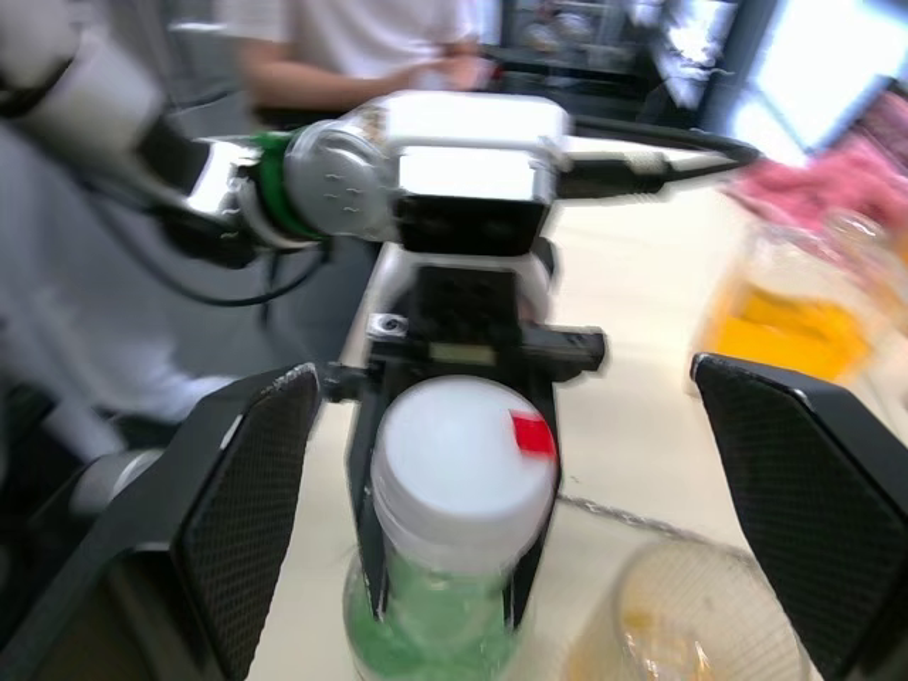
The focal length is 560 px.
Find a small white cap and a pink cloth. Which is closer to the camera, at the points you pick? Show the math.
Small white cap: at (461, 497), depth ≈ 9.7 cm
Pink cloth: at (853, 178), depth ≈ 56.3 cm
Comparison: 9.7 < 56.3
Answer: small white cap
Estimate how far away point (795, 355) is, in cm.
34.4
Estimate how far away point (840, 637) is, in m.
0.065
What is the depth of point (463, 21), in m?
1.062
